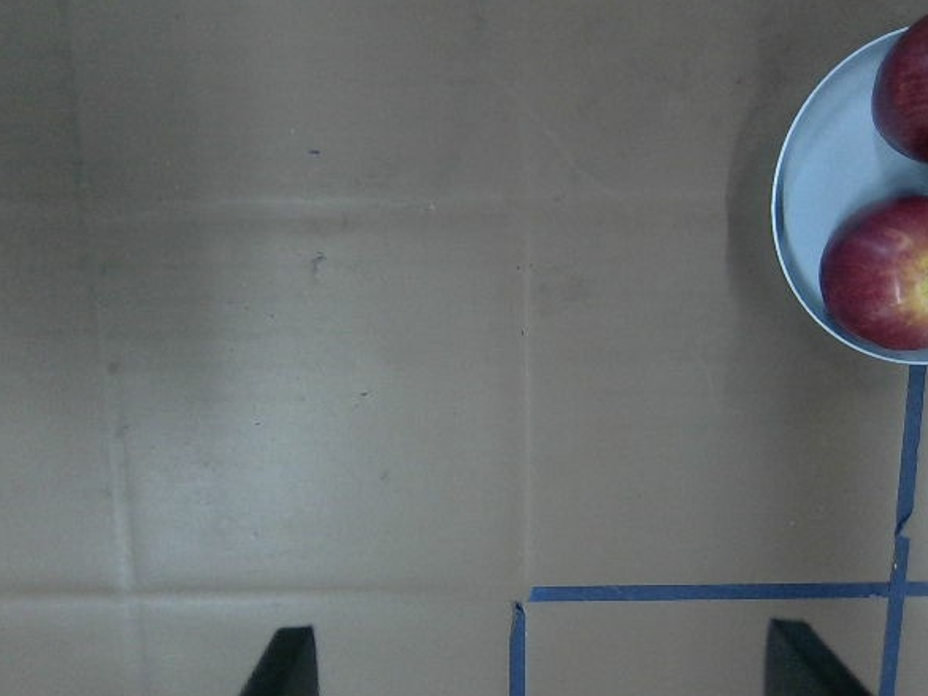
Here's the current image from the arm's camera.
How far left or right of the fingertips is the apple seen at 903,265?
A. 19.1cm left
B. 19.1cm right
B
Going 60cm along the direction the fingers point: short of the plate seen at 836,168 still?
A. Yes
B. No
B
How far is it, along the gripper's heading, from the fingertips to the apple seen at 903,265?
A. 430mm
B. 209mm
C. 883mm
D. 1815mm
B
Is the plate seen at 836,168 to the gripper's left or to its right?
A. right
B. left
A
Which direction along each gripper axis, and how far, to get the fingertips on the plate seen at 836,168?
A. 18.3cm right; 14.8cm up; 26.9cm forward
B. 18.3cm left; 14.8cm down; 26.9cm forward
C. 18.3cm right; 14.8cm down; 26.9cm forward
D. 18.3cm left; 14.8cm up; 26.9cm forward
A
